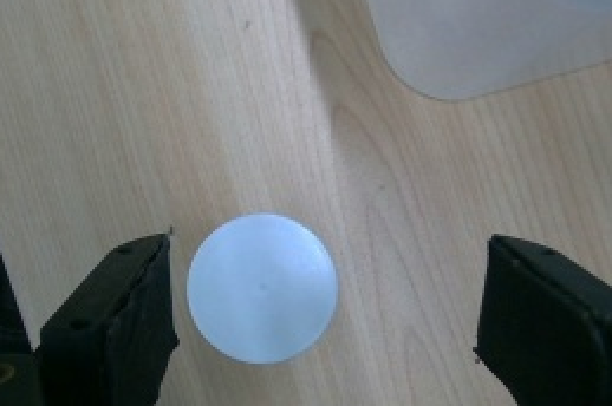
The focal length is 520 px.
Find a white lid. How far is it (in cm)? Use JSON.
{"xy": [261, 284], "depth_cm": 13.6}
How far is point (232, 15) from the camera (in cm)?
19.0
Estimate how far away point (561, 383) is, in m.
0.076
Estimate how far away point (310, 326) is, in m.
0.136
